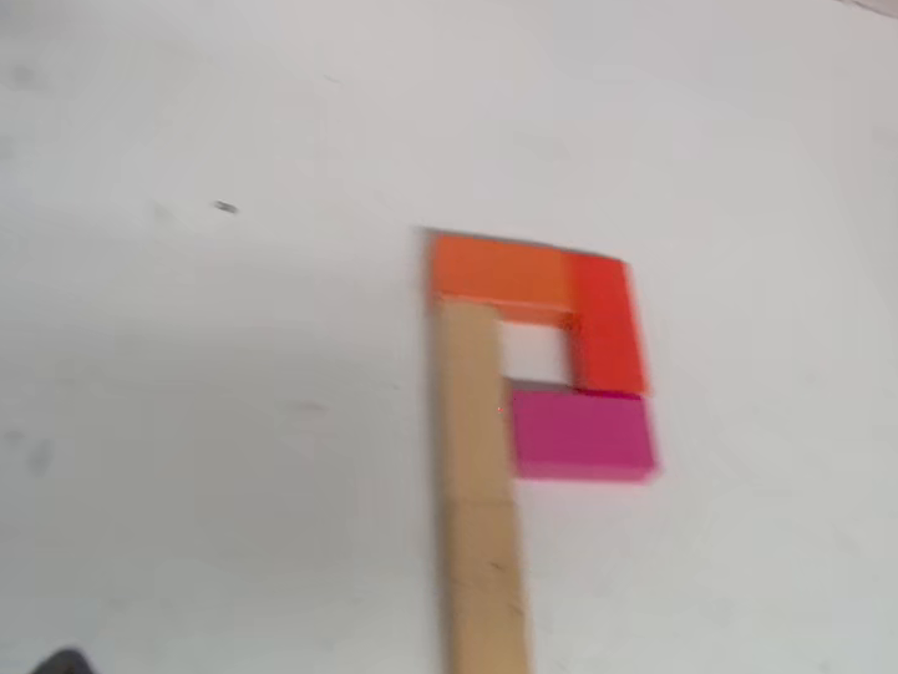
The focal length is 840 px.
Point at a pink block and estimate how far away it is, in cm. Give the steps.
Pixel: (583, 434)
Edges: (512, 432), (652, 438)
Size in pixels = √((652 − 512)² + (438 − 432)²) = 140 px
Real size ≈ 5.7 cm
Distance from the camera = focal length × real size ÷ size in pixels = 840 × 5.7 ÷ 140 = 34.2 cm
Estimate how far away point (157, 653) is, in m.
0.252
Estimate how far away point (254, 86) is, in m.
0.382
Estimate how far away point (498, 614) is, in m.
0.276
